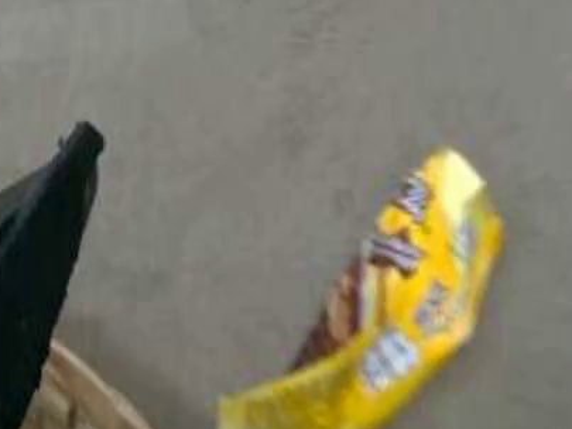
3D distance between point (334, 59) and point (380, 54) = 3.4 centimeters
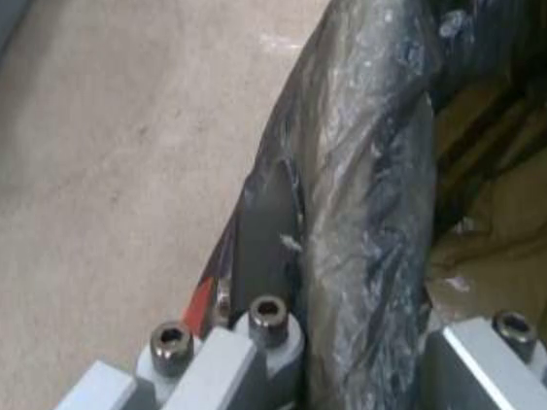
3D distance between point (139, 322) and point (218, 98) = 27.7 centimeters
